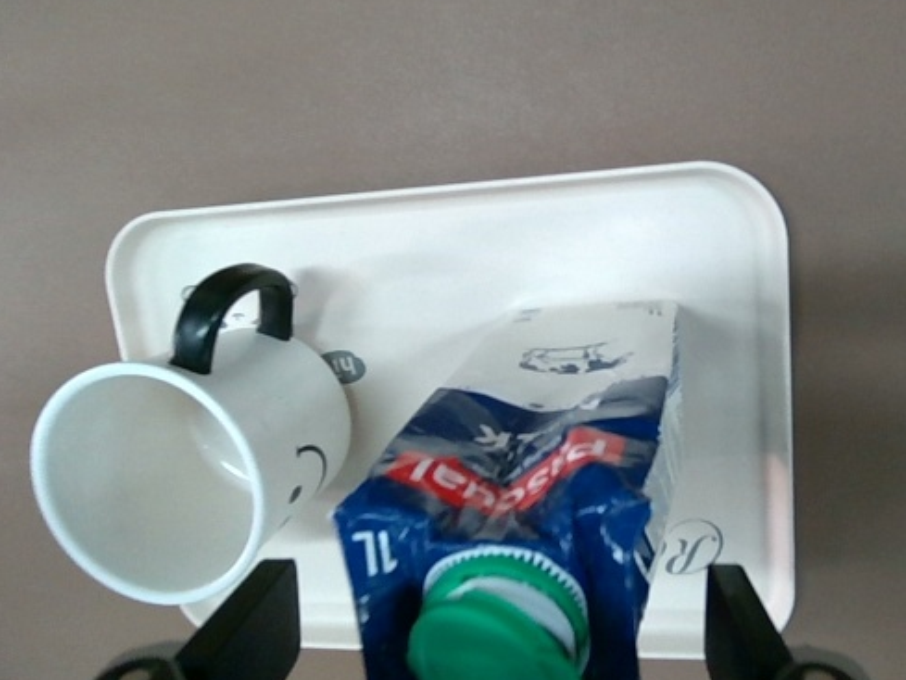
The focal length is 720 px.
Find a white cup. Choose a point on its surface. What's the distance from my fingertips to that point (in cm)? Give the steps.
Where the fingertips would meet: pixel (509, 584), depth ≈ 16.4 cm
White cup: pixel (171, 464), depth ≈ 31.9 cm
Forward = object depth - fingertip depth = 31.9 - 16.4 = 15.5 cm
Right of the fingertips ≈ -16.2 cm
Down from the fingertips ≈ 0.3 cm
Distance = √(forward² + right² + down²) = √(15.5² + (-16.2)² + 0.3²) = 22.4 cm
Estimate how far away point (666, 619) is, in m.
0.33
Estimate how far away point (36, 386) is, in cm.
37.2
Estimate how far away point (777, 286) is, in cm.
29.2
